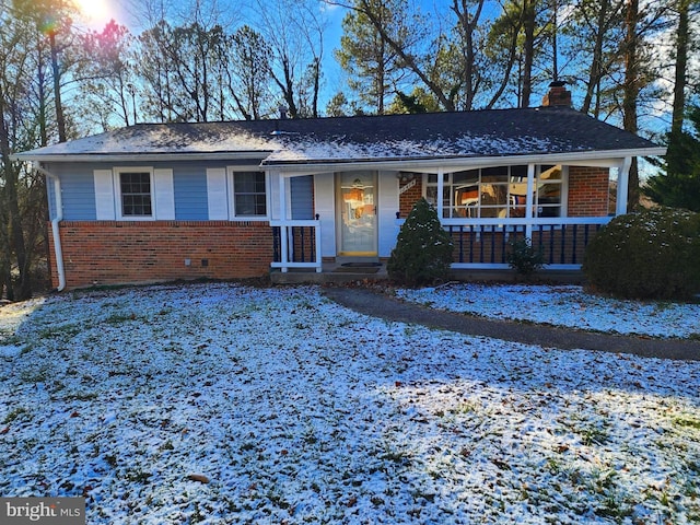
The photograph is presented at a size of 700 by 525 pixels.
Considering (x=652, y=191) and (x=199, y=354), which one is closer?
(x=199, y=354)

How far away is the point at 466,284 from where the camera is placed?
7.82m

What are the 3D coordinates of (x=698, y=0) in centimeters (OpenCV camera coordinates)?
(1070, -805, 1325)

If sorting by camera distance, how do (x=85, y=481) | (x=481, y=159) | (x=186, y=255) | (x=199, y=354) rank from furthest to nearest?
(x=186, y=255), (x=481, y=159), (x=199, y=354), (x=85, y=481)

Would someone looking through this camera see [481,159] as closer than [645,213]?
No

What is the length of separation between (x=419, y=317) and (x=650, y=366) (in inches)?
101

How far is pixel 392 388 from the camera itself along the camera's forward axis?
3445 millimetres

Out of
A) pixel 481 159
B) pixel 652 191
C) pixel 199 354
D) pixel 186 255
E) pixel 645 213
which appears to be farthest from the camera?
pixel 652 191

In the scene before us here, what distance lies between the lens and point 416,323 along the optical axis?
17.8ft

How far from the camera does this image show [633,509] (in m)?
2.06

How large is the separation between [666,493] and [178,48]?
24.2 m

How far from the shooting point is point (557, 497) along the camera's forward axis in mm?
2143

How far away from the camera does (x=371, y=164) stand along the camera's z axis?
8.23 metres

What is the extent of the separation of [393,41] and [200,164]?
13881 mm

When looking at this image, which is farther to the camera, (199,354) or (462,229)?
(462,229)

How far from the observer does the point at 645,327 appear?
16.6ft

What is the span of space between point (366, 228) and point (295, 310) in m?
4.40

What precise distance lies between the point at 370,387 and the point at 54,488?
2.12 m

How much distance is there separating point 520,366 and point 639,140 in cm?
646

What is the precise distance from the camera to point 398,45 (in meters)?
19.9

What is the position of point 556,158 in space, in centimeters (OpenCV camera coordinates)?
(376, -191, 787)

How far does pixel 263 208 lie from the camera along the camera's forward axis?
10.1 meters

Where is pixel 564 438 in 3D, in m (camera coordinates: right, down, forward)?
(1.32, 1.08, 2.65)
